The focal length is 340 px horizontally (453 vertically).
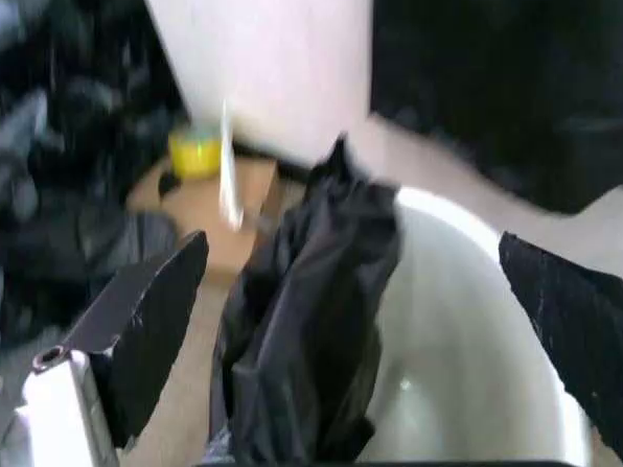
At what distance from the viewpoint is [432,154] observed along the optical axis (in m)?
0.49

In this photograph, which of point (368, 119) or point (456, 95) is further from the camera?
point (368, 119)

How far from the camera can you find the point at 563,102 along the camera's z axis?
0.919 feet

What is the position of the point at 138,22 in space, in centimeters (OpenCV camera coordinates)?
(-39.1, -35.9, 76.4)

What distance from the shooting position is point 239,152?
2.352 ft

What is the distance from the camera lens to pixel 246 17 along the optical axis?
1.707 ft

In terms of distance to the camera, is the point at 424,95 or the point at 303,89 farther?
the point at 303,89

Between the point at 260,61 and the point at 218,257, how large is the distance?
25.5 cm

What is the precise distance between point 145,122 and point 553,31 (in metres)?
0.67

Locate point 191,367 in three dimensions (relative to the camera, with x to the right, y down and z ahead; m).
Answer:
(-0.197, 0.165, 0.556)

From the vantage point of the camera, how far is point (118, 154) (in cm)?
64.6

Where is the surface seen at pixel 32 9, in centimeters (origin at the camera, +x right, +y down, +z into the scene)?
(-48.9, -29.4, 59.4)

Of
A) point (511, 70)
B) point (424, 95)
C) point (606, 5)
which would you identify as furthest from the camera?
point (424, 95)

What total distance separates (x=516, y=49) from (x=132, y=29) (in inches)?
30.78

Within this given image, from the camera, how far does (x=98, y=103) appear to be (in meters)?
0.59

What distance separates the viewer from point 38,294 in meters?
0.54

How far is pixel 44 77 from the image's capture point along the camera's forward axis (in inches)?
24.45

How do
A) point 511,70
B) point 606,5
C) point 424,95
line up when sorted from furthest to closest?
point 424,95, point 511,70, point 606,5

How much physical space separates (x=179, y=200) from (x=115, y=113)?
0.16 metres

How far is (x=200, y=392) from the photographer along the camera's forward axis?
535 millimetres

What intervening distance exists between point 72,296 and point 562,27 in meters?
0.72

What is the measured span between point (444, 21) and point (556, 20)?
0.318 feet

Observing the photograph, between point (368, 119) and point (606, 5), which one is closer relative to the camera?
point (606, 5)
